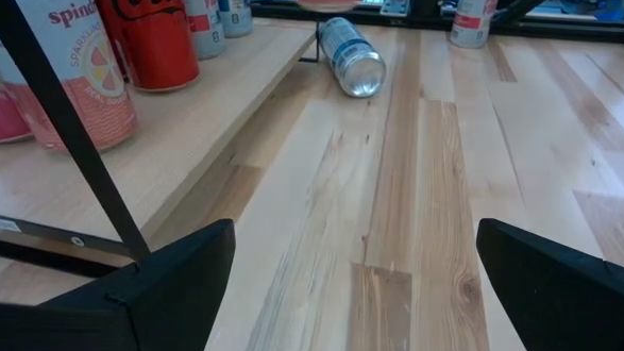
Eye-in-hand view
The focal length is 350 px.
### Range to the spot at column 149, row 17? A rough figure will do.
29cm.

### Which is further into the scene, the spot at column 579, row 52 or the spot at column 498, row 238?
The spot at column 579, row 52.

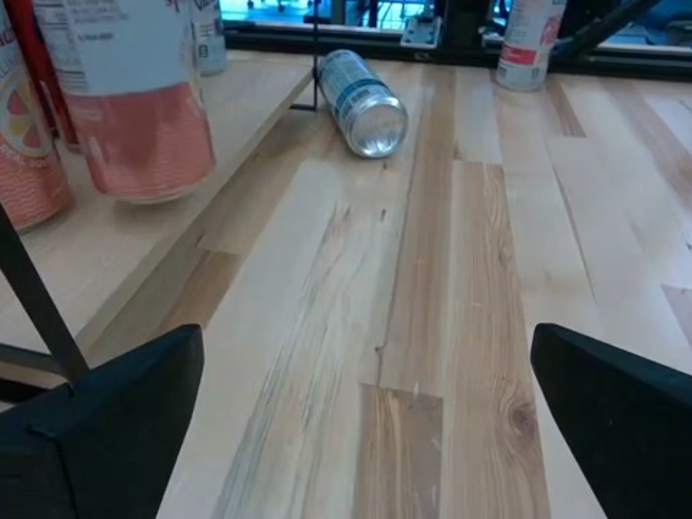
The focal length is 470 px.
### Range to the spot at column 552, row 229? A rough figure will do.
36cm.

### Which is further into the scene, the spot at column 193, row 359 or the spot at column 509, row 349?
The spot at column 509, row 349.

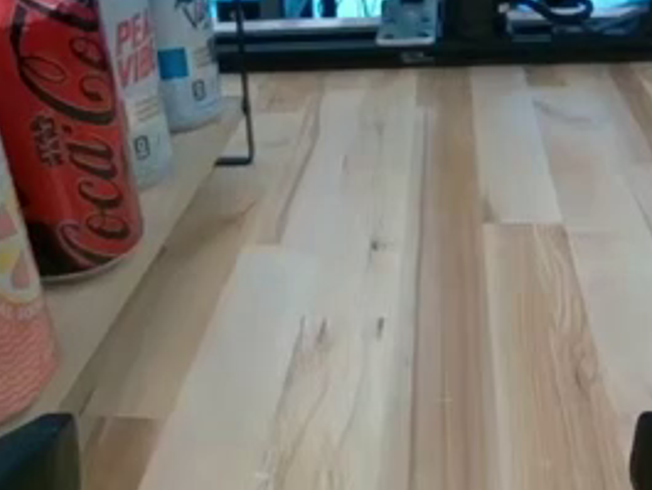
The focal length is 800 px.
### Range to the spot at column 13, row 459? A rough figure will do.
9cm.

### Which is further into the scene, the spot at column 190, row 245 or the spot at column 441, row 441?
The spot at column 190, row 245.

